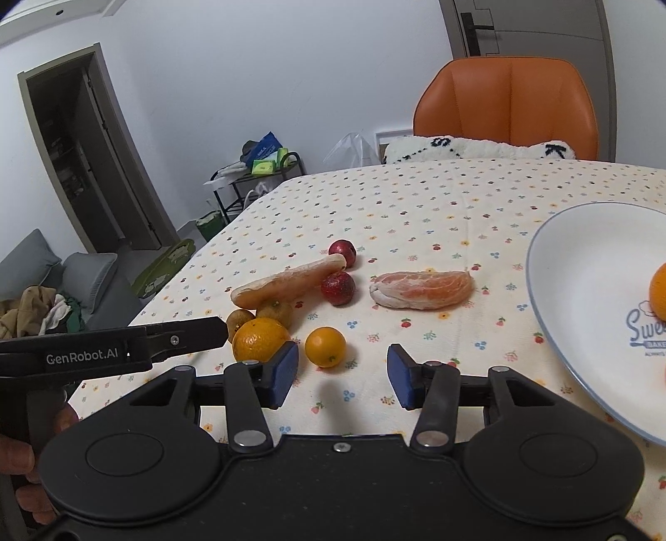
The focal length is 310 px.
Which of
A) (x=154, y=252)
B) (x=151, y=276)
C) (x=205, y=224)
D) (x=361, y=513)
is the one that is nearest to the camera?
(x=361, y=513)

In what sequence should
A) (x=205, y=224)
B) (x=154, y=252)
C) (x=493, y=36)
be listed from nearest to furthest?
1. (x=493, y=36)
2. (x=205, y=224)
3. (x=154, y=252)

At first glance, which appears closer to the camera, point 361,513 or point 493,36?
point 361,513

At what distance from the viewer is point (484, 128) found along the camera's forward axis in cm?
65.2

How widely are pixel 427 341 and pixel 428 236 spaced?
12.0 cm

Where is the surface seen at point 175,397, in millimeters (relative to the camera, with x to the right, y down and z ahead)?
(-45, 33, 70)

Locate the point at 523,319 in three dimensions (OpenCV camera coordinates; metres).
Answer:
(0.115, 0.028, 0.172)

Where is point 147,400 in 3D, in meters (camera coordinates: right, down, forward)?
(-0.055, 0.035, 0.070)

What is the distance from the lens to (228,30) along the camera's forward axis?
1369mm

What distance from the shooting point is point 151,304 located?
0.311 metres

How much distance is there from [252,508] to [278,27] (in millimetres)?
1946

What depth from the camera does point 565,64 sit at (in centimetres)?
42.8

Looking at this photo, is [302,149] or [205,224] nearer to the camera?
[302,149]

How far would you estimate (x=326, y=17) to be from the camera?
1.216 metres

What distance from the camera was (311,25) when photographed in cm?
126.7

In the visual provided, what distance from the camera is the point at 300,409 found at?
0.168m

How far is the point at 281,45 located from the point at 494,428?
75.69 inches

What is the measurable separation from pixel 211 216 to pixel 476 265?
2133 millimetres

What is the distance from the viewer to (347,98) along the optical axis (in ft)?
4.943

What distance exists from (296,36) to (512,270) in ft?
5.802

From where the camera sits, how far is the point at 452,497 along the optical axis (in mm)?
40

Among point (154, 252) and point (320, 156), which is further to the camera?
point (154, 252)

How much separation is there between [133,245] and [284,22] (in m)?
2.636
